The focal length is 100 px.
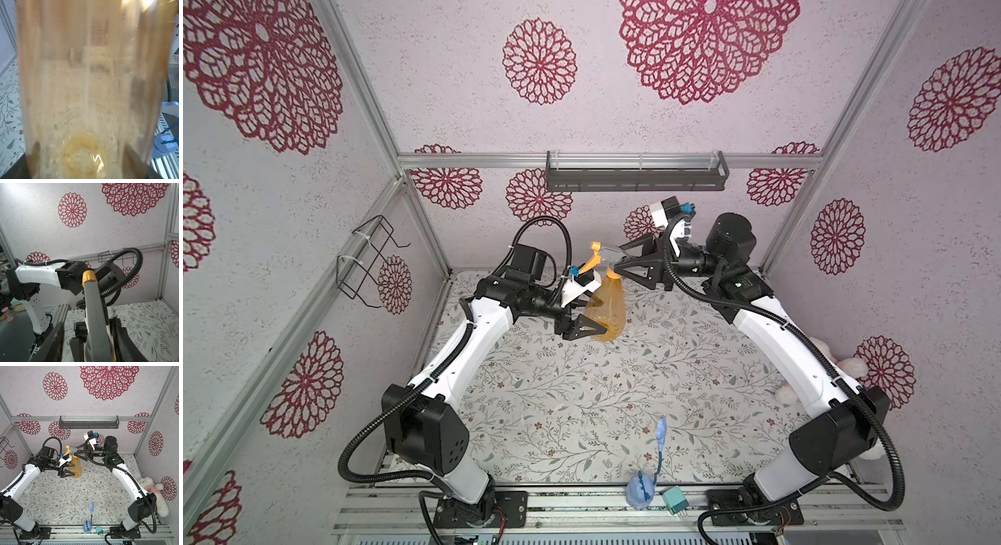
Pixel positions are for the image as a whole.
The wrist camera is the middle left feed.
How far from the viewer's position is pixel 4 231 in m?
0.64

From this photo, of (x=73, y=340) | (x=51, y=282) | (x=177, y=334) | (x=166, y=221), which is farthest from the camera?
(x=166, y=221)

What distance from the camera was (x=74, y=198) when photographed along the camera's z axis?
56.0cm

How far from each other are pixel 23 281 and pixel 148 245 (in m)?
0.70

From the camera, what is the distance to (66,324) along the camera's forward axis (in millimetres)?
679

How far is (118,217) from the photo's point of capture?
23.36 inches

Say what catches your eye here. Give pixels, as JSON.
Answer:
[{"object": "nozzle", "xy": [93, 314]}]

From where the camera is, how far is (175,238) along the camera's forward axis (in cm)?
54.6

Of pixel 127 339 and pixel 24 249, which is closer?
pixel 127 339

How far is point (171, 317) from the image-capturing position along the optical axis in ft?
2.00

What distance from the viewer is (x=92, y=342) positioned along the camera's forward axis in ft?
0.23

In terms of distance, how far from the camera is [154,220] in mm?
596

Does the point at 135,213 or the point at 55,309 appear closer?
the point at 135,213

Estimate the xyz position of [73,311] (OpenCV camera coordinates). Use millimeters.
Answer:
(-126, 280, 781)

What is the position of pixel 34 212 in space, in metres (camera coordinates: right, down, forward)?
(-0.335, -0.338, 0.593)

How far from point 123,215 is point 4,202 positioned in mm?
709

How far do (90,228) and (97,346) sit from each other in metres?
0.63

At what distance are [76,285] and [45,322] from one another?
0.34m
